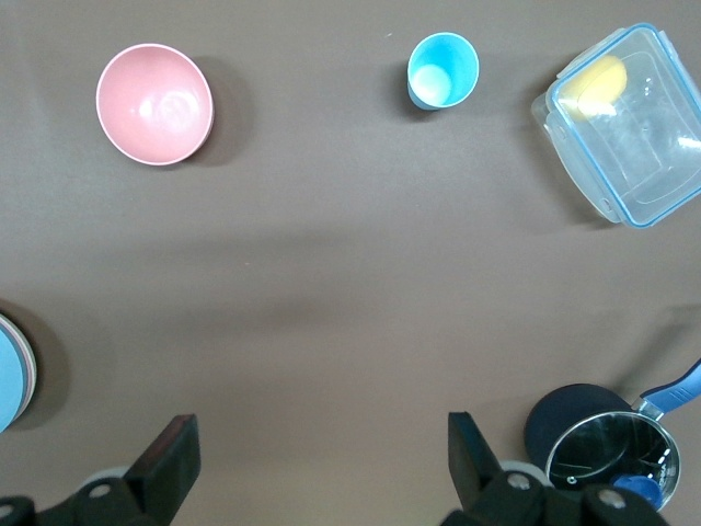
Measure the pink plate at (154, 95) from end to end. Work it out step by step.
True span ≈ 13.7 cm
Endpoints: (127, 50), (182, 159)
Span in the image = √((182 − 127)² + (159 − 50)²) = 122 px
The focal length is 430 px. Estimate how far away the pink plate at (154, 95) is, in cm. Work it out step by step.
Depth = focal length × true span / span in the image = 430 × 13.7 / 122 = 48.3 cm
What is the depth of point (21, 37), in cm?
53.1
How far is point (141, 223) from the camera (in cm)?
57.3
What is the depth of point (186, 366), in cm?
61.0
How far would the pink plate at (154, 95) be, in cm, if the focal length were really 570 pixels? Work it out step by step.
Depth = focal length × true span / span in the image = 570 × 13.7 / 122 = 64.0 cm
